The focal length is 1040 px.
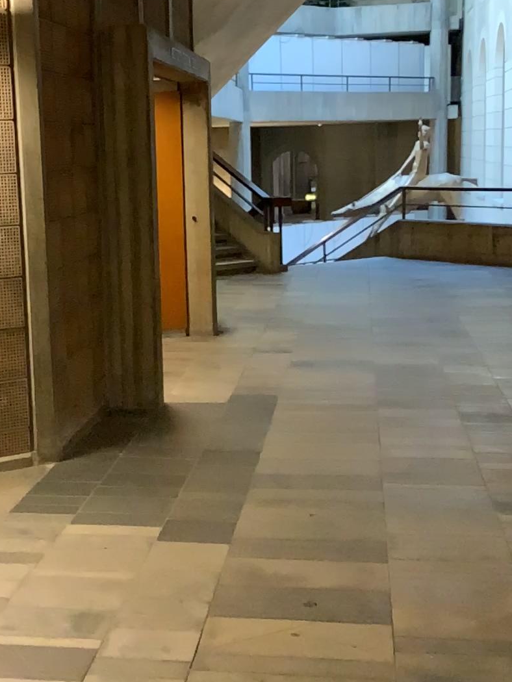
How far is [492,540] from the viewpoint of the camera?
4.09 meters

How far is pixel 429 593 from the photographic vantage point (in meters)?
3.63

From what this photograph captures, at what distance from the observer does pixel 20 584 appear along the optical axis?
3742 mm

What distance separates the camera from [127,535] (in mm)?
4194

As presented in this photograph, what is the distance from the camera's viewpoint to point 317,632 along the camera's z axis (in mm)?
3358

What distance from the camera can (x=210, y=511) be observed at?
446cm
